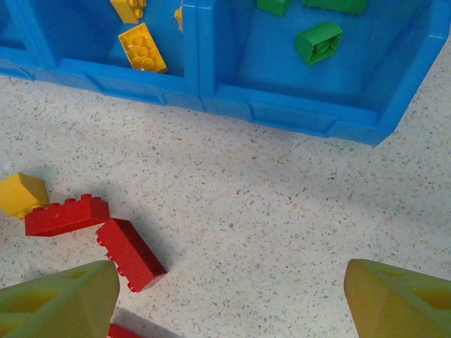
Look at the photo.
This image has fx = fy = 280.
If a scanner read the photo column by column starting from the right, which would it reach first: the green brick at (317, 44) or the red block at (138, 264)?
Answer: the green brick
A crop window is centered on the red block at (138, 264). To re-center it on the green brick at (317, 44), which way should it slide, left or right?
Answer: right
If the photo is revealed on screen with an upward wipe, which of the red block at (138, 264) or the green brick at (317, 44) shows up first?
Answer: the red block
